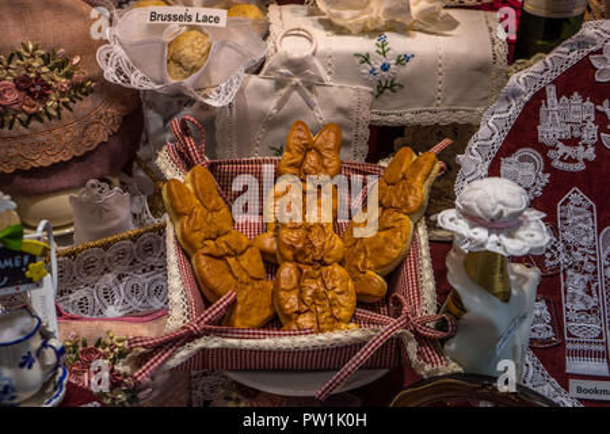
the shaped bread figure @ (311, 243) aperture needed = 8.4 centimeters.
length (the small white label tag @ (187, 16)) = 8.6 centimeters.
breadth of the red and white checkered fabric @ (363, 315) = 29.3 centimeters.
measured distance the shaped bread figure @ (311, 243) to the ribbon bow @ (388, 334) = 15.9 centimeters.
